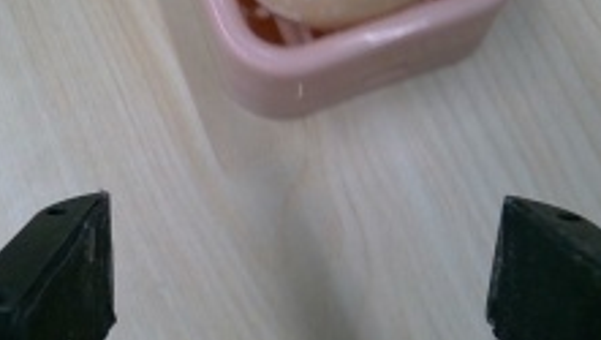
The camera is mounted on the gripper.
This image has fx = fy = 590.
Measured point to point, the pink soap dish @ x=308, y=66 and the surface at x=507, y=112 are 7.0 cm apart.
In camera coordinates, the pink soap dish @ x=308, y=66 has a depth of 15.0 cm.
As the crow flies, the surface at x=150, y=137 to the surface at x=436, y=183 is 8.7 cm.
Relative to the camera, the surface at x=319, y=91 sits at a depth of 16.4 cm.
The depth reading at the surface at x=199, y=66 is 18.2 cm.
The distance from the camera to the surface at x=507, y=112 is 18.5 cm.
